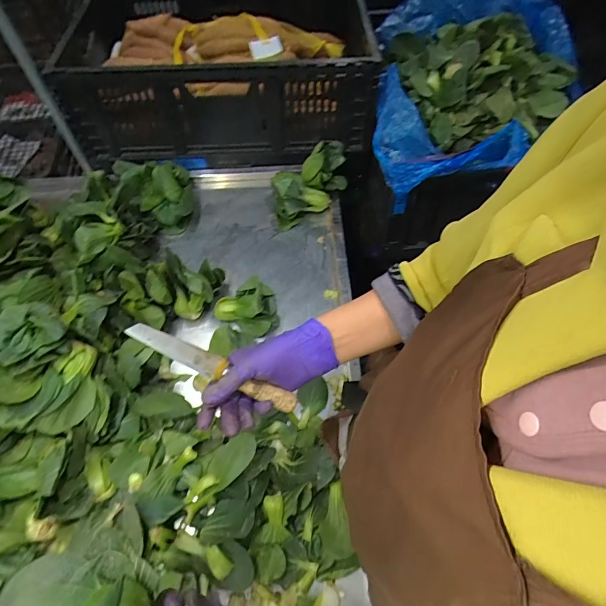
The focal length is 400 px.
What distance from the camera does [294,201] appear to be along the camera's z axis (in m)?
0.79

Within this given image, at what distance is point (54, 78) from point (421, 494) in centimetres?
84.3

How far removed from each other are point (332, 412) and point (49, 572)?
0.39m

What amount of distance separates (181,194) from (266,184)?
0.638 ft

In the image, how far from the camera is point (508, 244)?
251 millimetres

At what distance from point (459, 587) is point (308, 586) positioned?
1.170ft

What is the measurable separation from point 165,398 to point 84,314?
169 millimetres

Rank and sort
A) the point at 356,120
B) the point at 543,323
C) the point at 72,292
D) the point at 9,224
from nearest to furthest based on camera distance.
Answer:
the point at 543,323, the point at 9,224, the point at 72,292, the point at 356,120

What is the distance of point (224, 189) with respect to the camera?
0.88 meters

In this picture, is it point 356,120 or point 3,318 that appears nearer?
point 3,318

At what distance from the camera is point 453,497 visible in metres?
0.22

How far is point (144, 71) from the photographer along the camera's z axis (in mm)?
696

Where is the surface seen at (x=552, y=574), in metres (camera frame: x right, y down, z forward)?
(0.106, 0.115, 0.167)

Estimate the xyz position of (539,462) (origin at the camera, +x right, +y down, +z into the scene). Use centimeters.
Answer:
(11.7, 7.9, 19.5)

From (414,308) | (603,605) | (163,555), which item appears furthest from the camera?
(163,555)

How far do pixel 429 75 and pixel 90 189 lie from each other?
2.280 feet

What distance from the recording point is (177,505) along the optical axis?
20.41 inches

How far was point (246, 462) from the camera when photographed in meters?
0.53

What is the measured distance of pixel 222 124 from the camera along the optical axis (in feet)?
2.65

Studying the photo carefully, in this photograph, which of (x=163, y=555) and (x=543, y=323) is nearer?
(x=543, y=323)

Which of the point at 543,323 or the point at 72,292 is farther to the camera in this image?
the point at 72,292

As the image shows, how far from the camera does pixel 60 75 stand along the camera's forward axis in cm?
68.5

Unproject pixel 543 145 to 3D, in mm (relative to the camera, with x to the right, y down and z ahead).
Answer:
(163, -107, 268)
